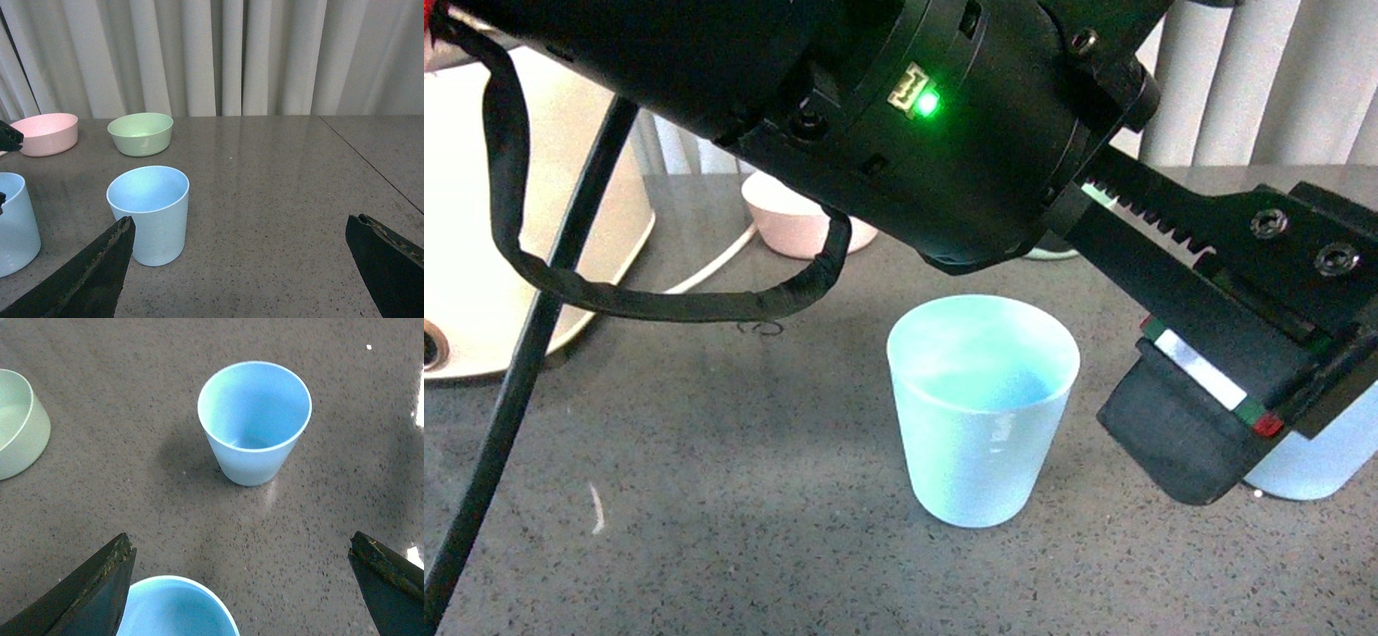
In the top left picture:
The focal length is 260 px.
With respect to the gripper tips, the lateral displacement of the blue cup at <149, 212> is 6.0 centimetres to the left.
In the gripper's forward direction, the gap from the tips to the blue cup at <149, 212> measures 9.2 centimetres.
